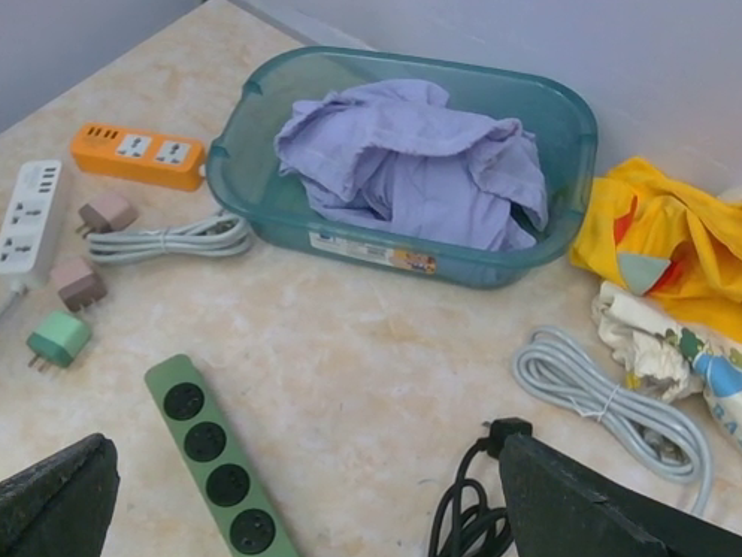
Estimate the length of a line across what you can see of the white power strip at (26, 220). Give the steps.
Actual size ≈ 6.1 cm
Endpoints: (5, 214), (60, 232)
Size in pixels = √((60 − 5)² + (232 − 214)²) = 58 px
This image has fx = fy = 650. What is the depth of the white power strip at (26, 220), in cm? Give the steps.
Distance = focal length × actual size ÷ size in pixels = 650 × 6.1 ÷ 58 = 68.4 cm
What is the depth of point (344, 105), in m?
0.661
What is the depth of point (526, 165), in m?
0.626
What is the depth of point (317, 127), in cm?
65.8
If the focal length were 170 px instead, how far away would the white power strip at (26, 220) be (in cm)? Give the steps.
Distance = focal length × actual size ÷ size in pixels = 170 × 6.1 ÷ 58 = 17.9 cm
